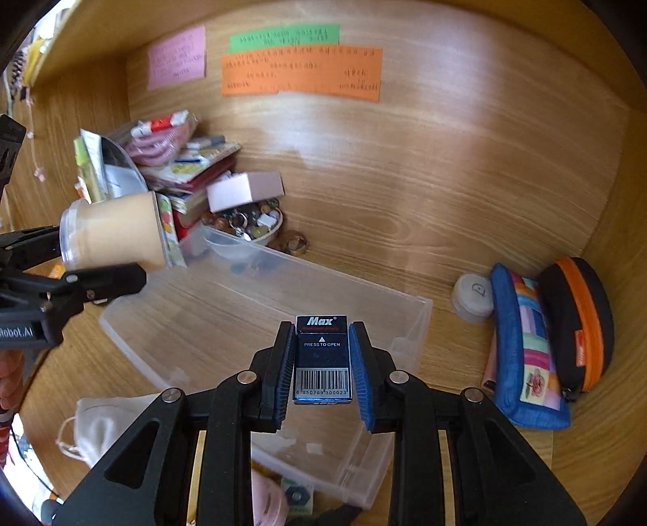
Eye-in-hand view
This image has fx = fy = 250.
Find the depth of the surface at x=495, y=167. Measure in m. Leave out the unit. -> 0.204
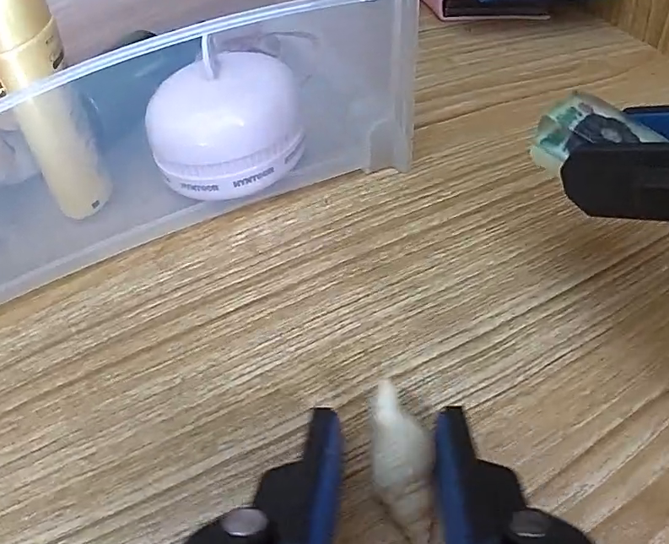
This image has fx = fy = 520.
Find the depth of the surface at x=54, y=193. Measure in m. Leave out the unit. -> 0.149
